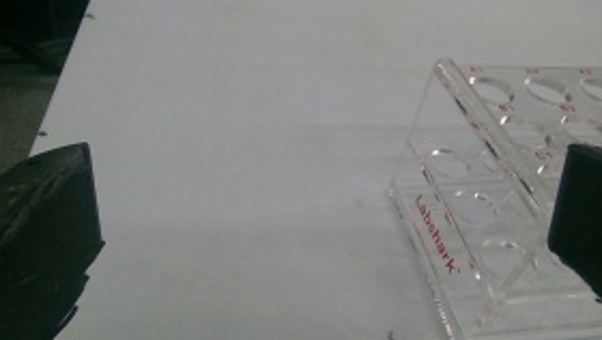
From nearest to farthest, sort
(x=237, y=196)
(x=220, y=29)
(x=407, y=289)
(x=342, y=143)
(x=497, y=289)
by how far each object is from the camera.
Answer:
(x=497, y=289) → (x=407, y=289) → (x=237, y=196) → (x=342, y=143) → (x=220, y=29)

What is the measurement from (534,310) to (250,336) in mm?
114

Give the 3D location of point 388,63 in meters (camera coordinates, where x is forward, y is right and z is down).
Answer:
(0.314, 0.058, -0.071)

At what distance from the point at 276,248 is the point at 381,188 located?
0.065 meters

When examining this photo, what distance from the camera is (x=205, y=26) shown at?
0.319m

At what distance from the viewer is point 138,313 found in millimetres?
169

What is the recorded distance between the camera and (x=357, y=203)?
22.2 cm

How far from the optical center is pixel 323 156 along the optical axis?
0.796 feet

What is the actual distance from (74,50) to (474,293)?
259 millimetres

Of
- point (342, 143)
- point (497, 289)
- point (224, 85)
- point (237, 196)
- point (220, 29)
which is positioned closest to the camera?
point (497, 289)

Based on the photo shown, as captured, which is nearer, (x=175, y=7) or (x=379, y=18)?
(x=175, y=7)

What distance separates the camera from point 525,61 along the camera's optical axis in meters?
0.339

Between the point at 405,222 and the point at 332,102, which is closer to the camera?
the point at 405,222

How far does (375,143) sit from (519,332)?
0.113 meters

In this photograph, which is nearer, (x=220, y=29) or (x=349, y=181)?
(x=349, y=181)

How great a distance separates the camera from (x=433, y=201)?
21.0 centimetres

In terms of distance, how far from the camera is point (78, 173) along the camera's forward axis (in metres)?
0.078

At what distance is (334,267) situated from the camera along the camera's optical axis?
195mm

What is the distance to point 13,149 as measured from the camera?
1.120m

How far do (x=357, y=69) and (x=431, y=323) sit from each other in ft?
0.568

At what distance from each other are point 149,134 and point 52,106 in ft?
0.190

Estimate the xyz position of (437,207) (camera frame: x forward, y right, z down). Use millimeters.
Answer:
(206, 59, 16)

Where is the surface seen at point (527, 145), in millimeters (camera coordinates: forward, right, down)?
(155, 73, -8)
